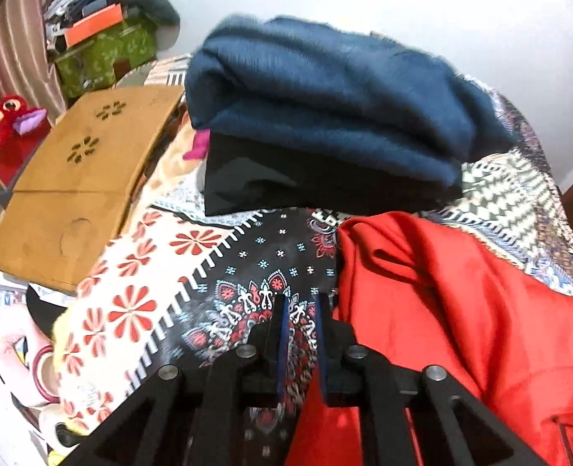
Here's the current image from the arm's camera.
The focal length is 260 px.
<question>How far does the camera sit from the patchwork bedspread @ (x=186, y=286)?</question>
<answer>0.159m.</answer>
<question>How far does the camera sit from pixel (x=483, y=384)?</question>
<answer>0.110m.</answer>
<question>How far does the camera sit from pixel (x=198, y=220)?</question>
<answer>0.231m.</answer>
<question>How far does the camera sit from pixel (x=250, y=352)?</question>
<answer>0.075m.</answer>
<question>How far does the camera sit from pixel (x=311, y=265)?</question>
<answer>0.195m.</answer>
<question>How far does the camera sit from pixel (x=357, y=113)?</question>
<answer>0.148m.</answer>
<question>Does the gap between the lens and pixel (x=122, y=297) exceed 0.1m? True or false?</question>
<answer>True.</answer>
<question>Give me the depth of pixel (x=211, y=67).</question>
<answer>0.139m.</answer>
